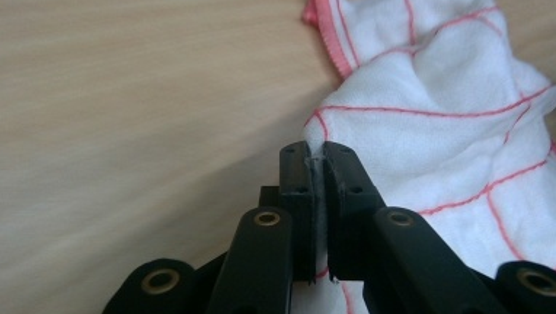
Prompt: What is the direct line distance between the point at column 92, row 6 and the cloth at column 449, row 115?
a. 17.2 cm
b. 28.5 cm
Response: a

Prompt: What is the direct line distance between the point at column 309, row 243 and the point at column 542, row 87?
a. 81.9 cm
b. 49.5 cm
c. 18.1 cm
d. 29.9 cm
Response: c

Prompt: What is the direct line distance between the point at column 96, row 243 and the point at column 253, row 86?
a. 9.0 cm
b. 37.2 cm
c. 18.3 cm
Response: a

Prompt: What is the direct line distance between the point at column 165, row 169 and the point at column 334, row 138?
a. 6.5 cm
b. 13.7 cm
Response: a

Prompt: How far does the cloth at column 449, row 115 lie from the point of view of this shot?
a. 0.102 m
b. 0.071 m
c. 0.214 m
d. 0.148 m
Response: d

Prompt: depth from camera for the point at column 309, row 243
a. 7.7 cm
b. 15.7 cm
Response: a

